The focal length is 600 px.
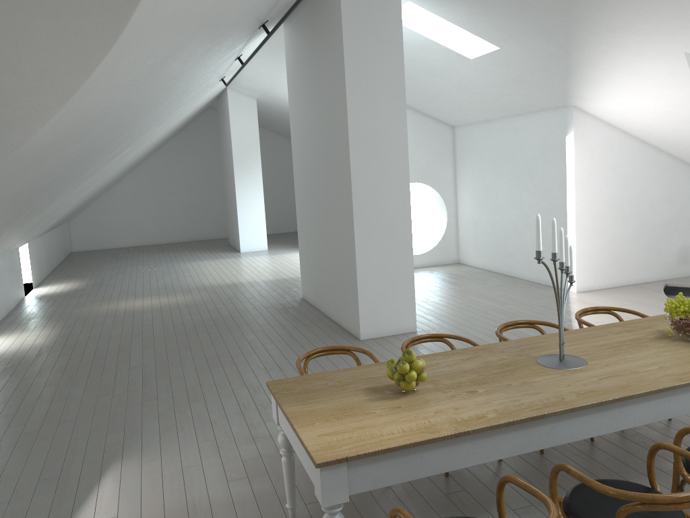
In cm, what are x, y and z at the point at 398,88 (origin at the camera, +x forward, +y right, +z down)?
(666, 60, -170)

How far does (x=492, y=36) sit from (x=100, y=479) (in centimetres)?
593

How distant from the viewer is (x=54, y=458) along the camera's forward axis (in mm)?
4293

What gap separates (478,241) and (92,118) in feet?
26.9

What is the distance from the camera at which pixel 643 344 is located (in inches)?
139

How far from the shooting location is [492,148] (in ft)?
33.4

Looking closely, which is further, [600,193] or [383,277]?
[600,193]

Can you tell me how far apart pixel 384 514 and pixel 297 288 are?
6.84m

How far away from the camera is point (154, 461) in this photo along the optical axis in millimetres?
4146

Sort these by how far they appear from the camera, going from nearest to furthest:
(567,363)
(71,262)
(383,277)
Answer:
(567,363)
(383,277)
(71,262)

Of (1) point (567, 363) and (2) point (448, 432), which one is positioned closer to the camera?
(2) point (448, 432)

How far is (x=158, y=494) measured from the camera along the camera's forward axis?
371 cm

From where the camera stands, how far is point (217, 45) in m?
5.36

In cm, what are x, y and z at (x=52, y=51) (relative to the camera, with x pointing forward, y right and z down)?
(249, -122, -79)

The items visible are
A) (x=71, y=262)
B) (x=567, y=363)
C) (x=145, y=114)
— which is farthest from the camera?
(x=71, y=262)

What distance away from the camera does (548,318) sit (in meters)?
7.21

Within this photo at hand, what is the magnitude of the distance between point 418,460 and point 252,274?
953cm

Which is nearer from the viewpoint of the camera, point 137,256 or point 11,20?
point 11,20

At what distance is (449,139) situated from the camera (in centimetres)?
1136

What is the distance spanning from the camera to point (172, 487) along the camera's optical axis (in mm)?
3785

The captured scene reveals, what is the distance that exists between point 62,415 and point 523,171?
7.25 metres

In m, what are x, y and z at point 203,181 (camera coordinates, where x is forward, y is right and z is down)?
(18.75, -4.45, -1.88)

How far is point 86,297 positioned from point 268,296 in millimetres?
3370
